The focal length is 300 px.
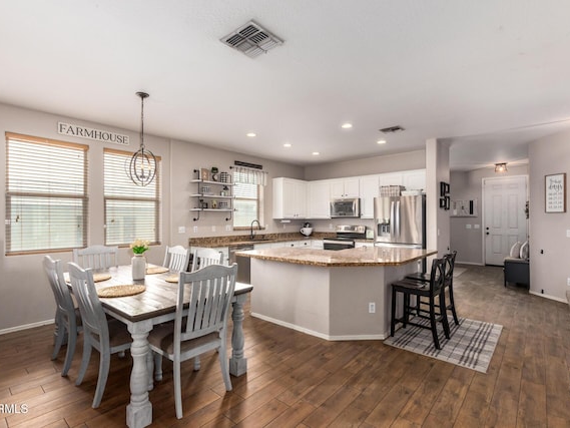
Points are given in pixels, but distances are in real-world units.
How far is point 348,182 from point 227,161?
2638 millimetres

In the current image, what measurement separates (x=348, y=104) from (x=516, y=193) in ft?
21.9

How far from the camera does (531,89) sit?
313 cm

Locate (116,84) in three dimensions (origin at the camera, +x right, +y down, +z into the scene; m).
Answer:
(-1.67, -1.28, 2.97)

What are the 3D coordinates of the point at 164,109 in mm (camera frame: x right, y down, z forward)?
(-1471, -1273, 3678)

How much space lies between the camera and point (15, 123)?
3.54 meters

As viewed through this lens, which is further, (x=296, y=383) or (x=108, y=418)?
(x=296, y=383)

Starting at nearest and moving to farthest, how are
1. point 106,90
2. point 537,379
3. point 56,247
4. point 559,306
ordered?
point 537,379 → point 106,90 → point 56,247 → point 559,306

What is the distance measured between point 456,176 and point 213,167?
272 inches

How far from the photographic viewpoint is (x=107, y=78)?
2.84 meters

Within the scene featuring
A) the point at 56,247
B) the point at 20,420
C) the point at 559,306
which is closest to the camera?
the point at 20,420

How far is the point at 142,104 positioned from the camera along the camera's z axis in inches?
137

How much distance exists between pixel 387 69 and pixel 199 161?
3.68m

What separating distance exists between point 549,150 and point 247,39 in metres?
5.31

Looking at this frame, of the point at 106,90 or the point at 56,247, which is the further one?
the point at 56,247

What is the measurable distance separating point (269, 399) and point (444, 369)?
158cm

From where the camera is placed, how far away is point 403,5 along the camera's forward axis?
188 centimetres

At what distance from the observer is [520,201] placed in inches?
305

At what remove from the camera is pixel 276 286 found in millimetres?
3813

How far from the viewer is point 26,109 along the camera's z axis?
3622 mm

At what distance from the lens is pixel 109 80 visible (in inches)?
113

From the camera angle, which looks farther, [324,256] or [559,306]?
[559,306]

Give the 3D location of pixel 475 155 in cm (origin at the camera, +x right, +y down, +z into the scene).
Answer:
(400, -122, 651)
